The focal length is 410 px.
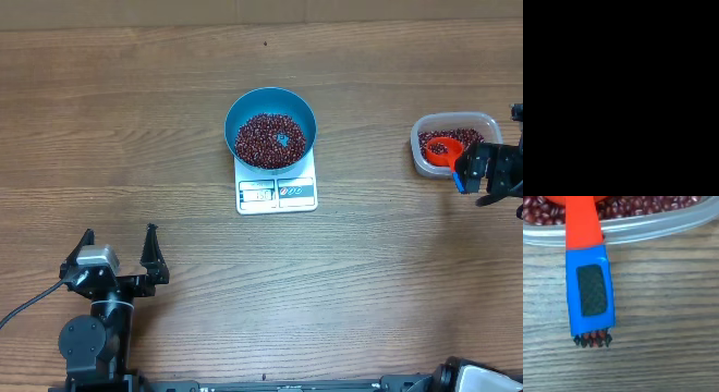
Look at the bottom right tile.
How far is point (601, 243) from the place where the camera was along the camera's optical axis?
0.699 ft

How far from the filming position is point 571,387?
0.991 ft

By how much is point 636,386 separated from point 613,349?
1.17 inches

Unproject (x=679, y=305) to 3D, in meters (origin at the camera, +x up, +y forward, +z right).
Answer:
(-0.008, 0.301, 0.039)

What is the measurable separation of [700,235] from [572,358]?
0.415 feet

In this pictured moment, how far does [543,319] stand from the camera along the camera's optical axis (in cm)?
29.9

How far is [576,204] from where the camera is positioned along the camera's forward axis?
0.225 m

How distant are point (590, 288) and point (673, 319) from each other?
11.1 centimetres

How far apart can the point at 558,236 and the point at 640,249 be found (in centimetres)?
8.8

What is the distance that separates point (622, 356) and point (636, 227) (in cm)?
11.0

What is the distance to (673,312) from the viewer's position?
0.986ft

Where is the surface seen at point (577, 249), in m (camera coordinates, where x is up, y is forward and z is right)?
(0.023, 0.213, -0.023)

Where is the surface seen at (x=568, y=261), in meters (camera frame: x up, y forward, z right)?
(0.017, 0.212, -0.027)

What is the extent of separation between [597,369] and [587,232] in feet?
0.399

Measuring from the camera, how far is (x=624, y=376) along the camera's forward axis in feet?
0.992

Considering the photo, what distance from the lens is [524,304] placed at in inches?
11.75

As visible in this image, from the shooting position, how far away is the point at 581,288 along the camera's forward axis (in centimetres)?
20.5

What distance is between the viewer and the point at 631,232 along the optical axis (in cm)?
22.9
